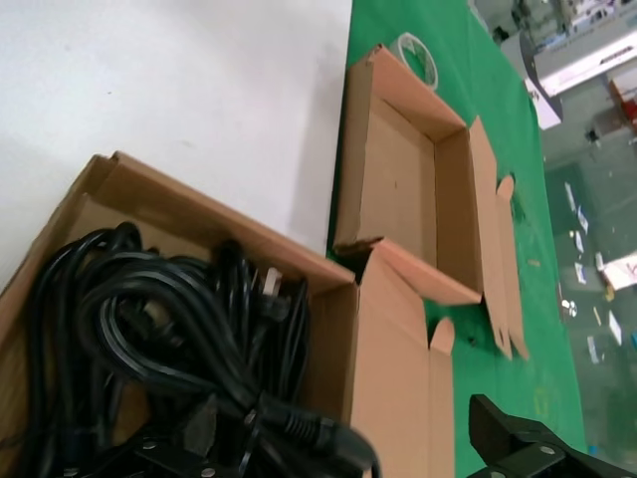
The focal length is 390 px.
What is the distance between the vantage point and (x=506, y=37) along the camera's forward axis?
341.3 cm

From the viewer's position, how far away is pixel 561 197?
3441 millimetres

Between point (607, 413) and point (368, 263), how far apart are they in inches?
136.42

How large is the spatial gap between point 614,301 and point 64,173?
4.575 metres

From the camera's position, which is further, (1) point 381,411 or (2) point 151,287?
(1) point 381,411

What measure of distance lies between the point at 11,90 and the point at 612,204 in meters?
5.773

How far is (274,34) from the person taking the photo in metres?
0.386

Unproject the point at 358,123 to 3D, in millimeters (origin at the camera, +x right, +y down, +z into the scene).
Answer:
(38, -117, 388)

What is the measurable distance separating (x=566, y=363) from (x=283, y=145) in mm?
636

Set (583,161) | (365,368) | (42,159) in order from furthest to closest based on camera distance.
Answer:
1. (583,161)
2. (365,368)
3. (42,159)

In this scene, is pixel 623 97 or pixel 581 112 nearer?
pixel 581 112

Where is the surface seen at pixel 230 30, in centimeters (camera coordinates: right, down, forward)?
(-8.1, -19.0, 34.8)

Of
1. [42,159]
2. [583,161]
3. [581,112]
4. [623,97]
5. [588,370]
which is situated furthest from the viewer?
[623,97]

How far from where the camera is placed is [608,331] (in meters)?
3.306

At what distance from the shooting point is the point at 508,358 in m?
0.538

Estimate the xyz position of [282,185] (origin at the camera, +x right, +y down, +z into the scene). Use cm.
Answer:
(-3.4, -4.9, 34.2)

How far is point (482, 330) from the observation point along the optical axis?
1.682ft

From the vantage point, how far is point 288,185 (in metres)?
0.347

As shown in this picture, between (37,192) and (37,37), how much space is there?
4.01 inches

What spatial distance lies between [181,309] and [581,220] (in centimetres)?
428.2

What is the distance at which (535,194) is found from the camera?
0.787m

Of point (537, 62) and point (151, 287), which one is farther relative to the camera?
point (537, 62)

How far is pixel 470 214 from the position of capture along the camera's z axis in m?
0.476
